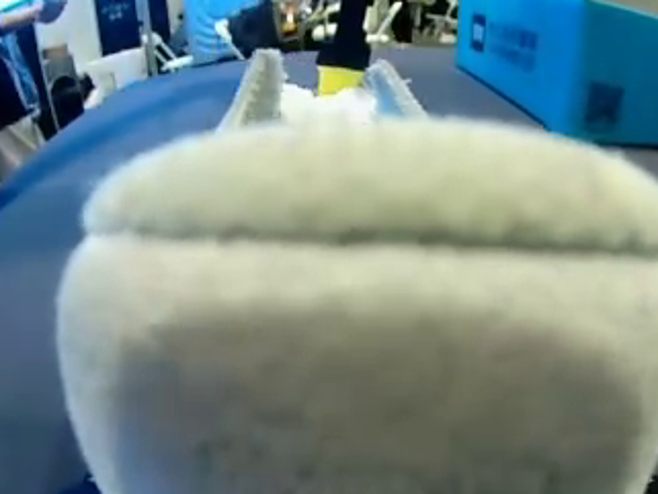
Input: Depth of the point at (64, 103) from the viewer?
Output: About 305 centimetres
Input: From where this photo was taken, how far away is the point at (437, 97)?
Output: About 48 centimetres
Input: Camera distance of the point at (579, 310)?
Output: About 4 centimetres
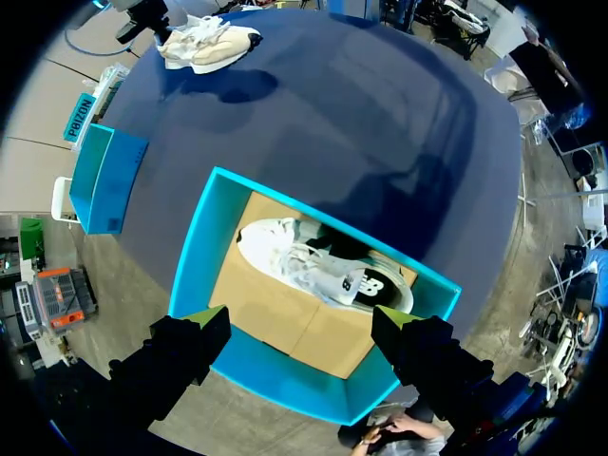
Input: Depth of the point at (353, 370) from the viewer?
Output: About 35 centimetres
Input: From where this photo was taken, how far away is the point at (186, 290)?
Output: About 28 centimetres
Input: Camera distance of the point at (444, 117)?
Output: About 32 centimetres
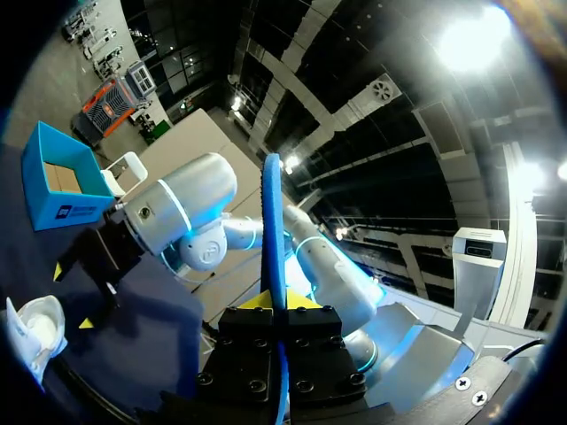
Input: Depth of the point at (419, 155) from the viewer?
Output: About 390 centimetres
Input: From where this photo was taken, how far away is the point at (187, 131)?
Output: About 212 centimetres
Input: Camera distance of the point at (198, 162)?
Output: About 27 centimetres
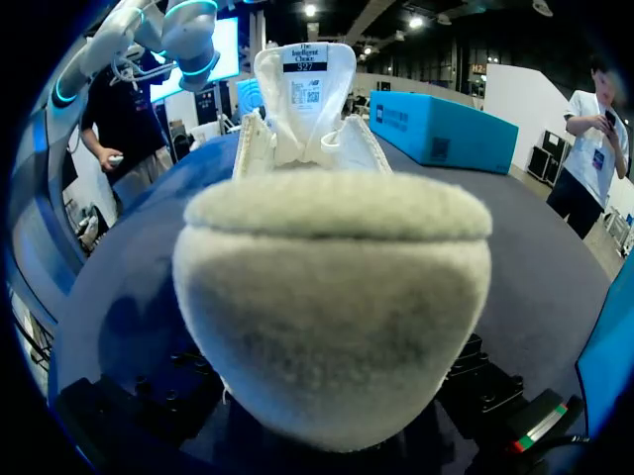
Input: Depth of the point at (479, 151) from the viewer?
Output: About 34 centimetres
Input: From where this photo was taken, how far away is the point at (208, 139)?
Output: About 338 centimetres
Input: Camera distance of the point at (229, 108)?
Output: About 341 centimetres
